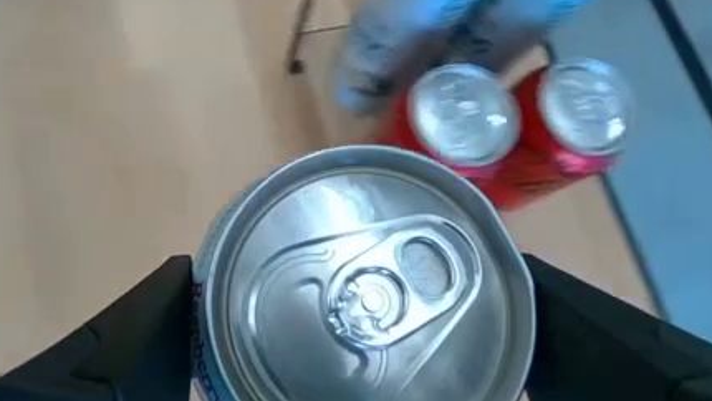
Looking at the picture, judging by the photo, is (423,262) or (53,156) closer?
(423,262)

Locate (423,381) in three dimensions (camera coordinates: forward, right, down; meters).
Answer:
(0.094, 0.011, 0.031)

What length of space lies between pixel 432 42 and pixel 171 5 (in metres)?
0.24

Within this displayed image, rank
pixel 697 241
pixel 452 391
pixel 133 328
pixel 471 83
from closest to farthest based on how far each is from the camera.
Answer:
pixel 133 328
pixel 452 391
pixel 471 83
pixel 697 241

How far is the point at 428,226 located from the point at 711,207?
1793 mm

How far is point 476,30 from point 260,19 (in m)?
0.20

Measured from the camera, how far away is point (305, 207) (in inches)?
3.80

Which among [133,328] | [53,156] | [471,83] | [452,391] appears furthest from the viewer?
[53,156]

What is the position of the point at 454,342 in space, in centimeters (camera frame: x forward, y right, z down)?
(9.6, 1.7, 2.4)

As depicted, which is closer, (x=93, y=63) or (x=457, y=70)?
(x=457, y=70)

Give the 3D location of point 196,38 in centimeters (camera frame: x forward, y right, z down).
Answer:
(43.1, -13.2, -13.3)

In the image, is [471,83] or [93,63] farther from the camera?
[93,63]

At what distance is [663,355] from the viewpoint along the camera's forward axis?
7.3 centimetres

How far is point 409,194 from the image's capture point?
10.0 cm

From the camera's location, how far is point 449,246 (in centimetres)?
9.8

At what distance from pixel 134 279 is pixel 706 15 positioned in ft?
6.70

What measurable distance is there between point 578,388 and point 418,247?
3.3cm

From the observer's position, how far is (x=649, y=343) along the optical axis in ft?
0.25

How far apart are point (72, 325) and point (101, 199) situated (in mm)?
91

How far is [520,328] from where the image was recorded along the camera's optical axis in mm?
98

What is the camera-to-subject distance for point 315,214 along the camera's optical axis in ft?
0.32

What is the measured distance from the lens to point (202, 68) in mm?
425

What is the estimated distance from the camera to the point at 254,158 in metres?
0.41
